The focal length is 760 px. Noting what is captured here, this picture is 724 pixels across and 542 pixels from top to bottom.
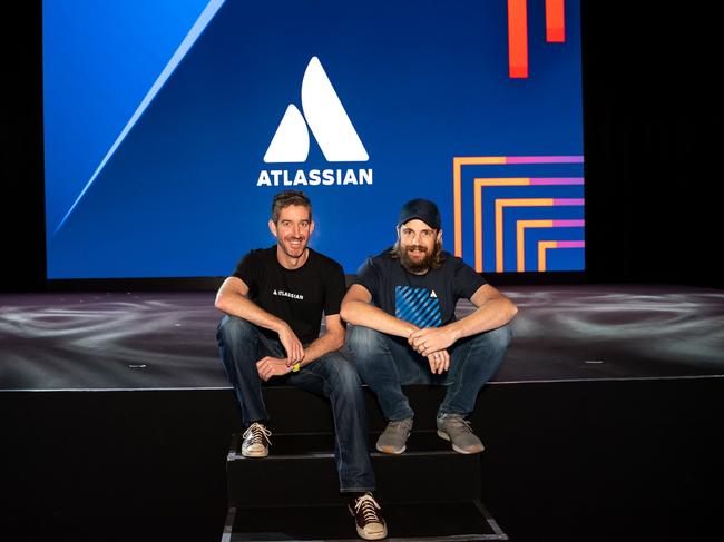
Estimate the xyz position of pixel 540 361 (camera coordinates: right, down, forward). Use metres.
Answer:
(0.72, 0.36, 3.04)

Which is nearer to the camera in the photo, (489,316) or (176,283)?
(489,316)

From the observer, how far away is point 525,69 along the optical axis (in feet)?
22.5

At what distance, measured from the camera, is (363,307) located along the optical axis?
2.38 metres

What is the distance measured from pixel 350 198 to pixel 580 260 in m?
2.17

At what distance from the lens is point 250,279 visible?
2508 mm

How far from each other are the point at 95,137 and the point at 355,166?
235cm

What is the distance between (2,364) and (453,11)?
512 cm

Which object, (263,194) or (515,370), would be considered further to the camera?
(263,194)

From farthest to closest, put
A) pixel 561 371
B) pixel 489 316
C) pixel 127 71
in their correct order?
1. pixel 127 71
2. pixel 561 371
3. pixel 489 316

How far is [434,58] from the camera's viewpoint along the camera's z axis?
22.3ft

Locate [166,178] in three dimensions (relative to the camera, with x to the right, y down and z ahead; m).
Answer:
(-1.77, -0.84, 6.86)

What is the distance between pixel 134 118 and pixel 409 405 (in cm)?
518

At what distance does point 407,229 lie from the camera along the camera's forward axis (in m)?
2.47

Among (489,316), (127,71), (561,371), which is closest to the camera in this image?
(489,316)

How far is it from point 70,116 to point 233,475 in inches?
213

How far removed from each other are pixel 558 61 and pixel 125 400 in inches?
218

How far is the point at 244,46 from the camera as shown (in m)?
6.77

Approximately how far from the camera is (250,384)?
91.8 inches

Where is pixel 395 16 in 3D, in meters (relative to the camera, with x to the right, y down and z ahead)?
(0.30, -2.28, 6.77)

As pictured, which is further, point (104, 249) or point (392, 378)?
point (104, 249)

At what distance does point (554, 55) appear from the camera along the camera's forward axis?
6848 millimetres

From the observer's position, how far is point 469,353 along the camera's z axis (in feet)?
7.97
